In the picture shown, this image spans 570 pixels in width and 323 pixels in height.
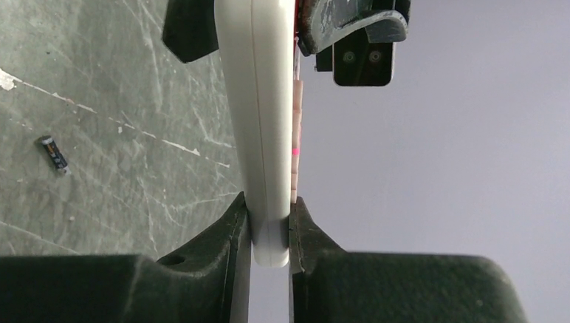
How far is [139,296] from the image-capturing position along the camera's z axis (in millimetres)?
35

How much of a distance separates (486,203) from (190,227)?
1.920 feet

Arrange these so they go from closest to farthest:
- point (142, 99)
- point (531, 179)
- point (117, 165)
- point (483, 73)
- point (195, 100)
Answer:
1. point (117, 165)
2. point (142, 99)
3. point (195, 100)
4. point (531, 179)
5. point (483, 73)

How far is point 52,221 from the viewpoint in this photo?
0.313 meters

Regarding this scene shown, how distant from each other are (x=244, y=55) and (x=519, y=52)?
2.792ft

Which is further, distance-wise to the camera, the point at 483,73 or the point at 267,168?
the point at 483,73

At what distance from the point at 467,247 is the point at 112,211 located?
645 mm

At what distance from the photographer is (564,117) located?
649mm

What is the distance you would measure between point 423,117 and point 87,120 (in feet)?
2.151

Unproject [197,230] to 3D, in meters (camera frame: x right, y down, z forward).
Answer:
(-0.155, 0.121, 0.567)

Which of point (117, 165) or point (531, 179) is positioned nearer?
point (117, 165)

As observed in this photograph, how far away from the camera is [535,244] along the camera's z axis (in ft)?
2.023

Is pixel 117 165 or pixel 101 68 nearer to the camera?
pixel 101 68

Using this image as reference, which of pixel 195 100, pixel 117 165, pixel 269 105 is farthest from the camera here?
pixel 195 100

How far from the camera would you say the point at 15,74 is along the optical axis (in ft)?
0.882

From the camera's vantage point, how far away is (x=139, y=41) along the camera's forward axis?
0.392 meters

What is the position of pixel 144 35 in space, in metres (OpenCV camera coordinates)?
(-0.177, -0.158, 0.398)

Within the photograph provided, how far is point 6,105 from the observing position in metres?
0.265

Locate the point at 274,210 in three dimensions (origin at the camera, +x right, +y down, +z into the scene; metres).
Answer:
(-0.004, 0.017, 0.110)

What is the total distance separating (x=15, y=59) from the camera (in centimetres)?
26.8

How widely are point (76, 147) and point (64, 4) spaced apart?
138mm

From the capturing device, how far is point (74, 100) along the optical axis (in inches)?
12.63

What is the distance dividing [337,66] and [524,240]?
0.621 meters
